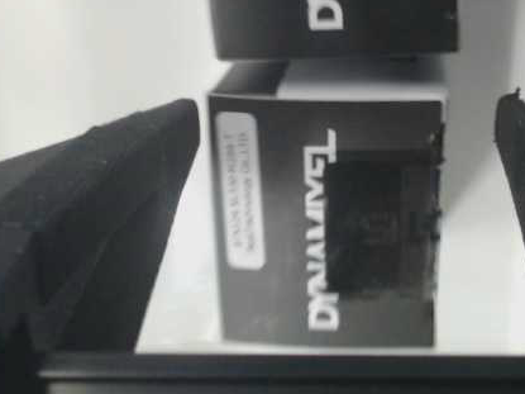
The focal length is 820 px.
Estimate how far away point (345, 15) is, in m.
0.143
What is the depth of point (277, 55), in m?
0.147
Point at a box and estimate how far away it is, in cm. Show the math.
Location: (327, 152)
Endpoints: (214, 203), (438, 203)
Apparent size = 438 - 214 = 224 px
Physical size: about 4.5 cm
Distance from the camera = focal length * physical size / apparent size = 820 * 4.5 / 224 = 16.5 cm
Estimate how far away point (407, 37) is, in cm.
14.3
